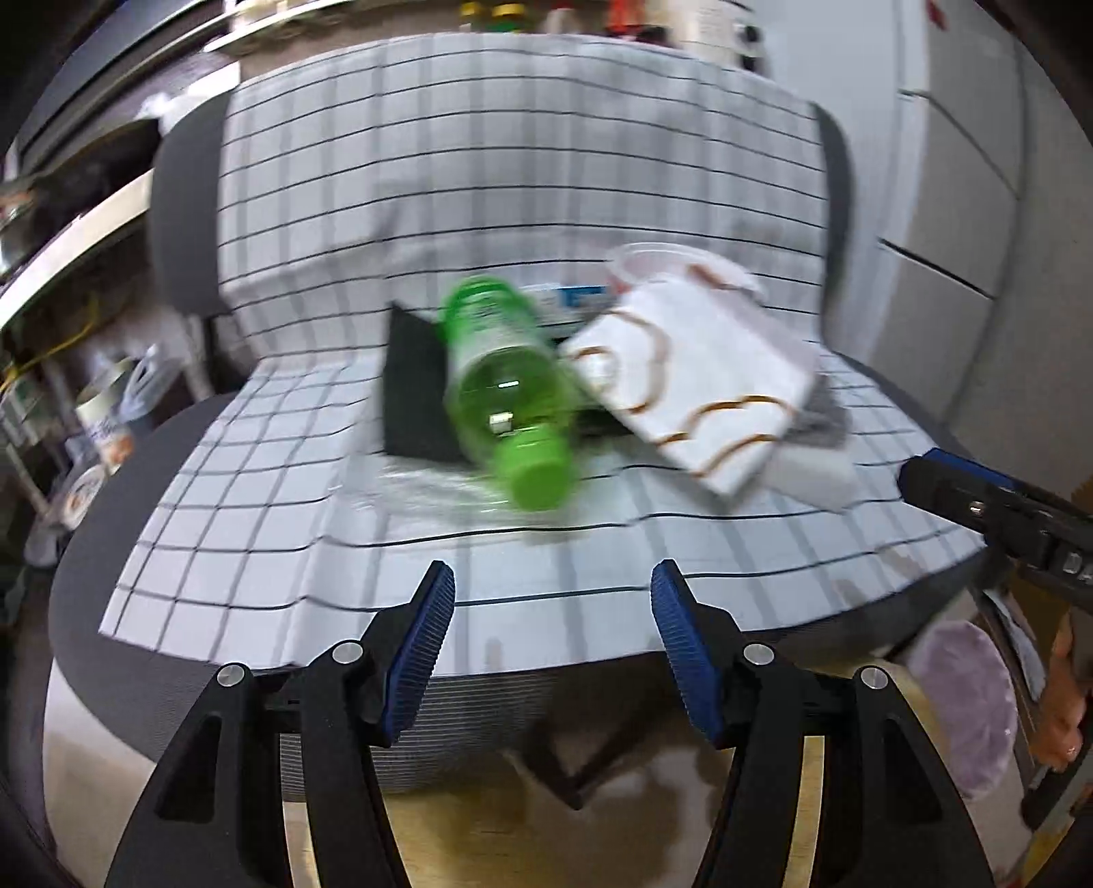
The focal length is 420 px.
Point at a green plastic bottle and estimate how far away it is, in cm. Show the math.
Location: (506, 382)
Edge pixels: (452, 427), (561, 366)
Size in pixels = √((561 - 452)² + (427 - 366)²) = 125 px
Physical size ≈ 6.2 cm
Depth = focal length · physical size / size in pixels = 420 · 6.2 / 125 = 20.8 cm
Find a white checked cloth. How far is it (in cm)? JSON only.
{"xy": [274, 520], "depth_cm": 21.8}
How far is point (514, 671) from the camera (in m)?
0.154
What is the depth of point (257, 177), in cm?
25.5
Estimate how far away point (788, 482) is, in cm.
23.1
